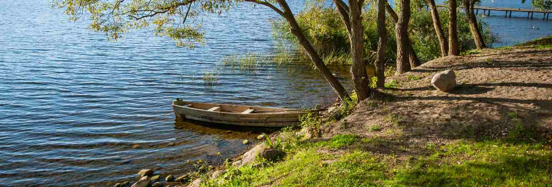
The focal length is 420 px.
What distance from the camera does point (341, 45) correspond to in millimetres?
27688

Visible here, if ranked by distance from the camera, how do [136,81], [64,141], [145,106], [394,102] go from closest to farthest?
[394,102] < [64,141] < [145,106] < [136,81]

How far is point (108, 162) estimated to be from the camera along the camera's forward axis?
13.4 meters

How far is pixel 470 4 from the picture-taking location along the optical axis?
21.6 m

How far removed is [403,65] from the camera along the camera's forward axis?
1764 centimetres

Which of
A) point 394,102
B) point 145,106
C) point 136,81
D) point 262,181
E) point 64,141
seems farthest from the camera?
point 136,81

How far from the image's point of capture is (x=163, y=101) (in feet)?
65.1

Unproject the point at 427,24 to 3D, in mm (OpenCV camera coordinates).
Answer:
(9291, -4195, 25609)

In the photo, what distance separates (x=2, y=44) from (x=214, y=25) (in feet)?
63.0

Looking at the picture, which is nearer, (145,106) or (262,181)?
(262,181)

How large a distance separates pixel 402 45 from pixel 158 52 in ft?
65.9

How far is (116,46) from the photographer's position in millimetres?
33219

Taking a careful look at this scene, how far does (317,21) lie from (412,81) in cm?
587

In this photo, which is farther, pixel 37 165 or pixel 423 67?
pixel 423 67

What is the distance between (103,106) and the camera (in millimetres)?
19266

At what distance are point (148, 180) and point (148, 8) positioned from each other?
536 cm

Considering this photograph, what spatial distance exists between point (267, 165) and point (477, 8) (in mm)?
56490

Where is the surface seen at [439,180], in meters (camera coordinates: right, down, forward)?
(2.82, 1.50, 7.22)

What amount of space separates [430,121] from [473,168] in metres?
2.97

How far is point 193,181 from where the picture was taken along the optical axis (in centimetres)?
1141

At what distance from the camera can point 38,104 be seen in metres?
19.4

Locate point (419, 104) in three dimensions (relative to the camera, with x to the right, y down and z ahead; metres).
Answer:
(4.06, 0.30, 11.89)

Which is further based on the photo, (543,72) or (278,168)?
(543,72)
